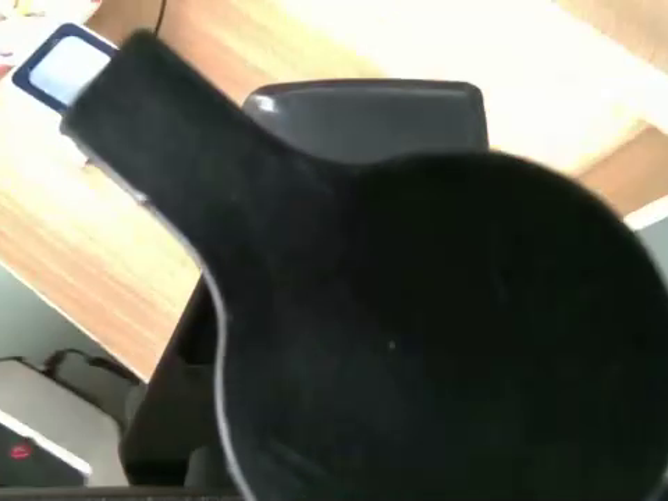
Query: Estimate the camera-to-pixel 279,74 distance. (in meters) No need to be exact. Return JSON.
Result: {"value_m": 0.58}
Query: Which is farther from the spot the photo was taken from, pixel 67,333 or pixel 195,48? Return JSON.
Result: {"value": "pixel 67,333"}
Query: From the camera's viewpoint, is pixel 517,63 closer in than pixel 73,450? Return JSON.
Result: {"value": true}
